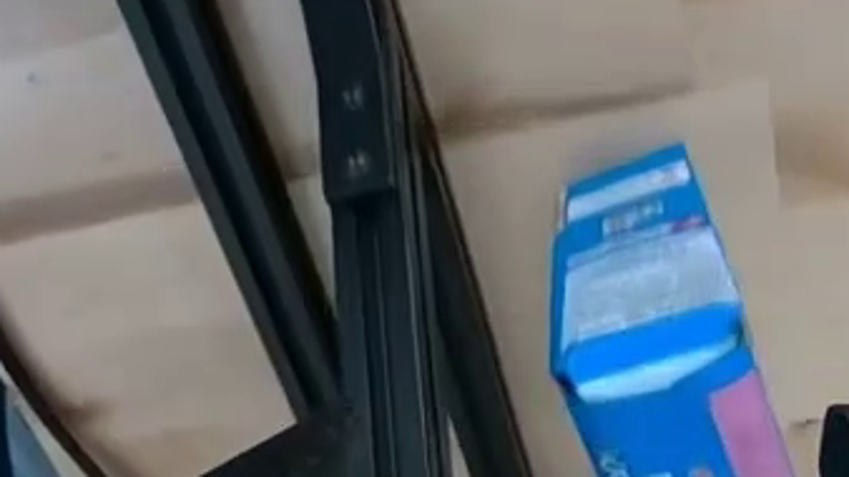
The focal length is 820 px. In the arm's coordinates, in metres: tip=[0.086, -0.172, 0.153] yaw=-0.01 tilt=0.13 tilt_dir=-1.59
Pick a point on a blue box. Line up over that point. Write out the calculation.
Blue box: pixel (651, 350)
Spot straight below the gripper: (563, 114)
Gap right in the picture: about 0.013 m
Gap up in the picture: about -0.017 m
Picture right, in the arm's axes = (cos(yaw), sin(yaw)) = (cos(-0.01), sin(-0.01)) = (1.000, -0.010)
Picture up, in the arm's axes = (-sin(yaw), cos(yaw)) = (0.010, 1.000)
Move = gap right * picture right + gap up * picture up = 0.013 * (1.000, -0.010) + (-0.017) * (0.010, 1.000) = (0.013, -0.017) m
Goal = tip + move = (0.086, -0.172) + (0.013, -0.017) = (0.099, -0.189) m
Length of the move = sqrt(0.013^2 + (-0.017)^2) = 0.021 m
Lined up already (within 0.02 m)? 0.021 >= 0.02, so no
